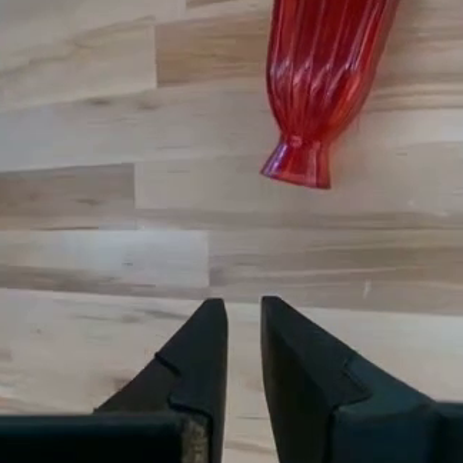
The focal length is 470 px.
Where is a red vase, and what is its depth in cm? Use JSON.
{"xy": [330, 13], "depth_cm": 20.1}
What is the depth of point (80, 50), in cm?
30.5
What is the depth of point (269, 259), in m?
0.269
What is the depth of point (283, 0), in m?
0.211
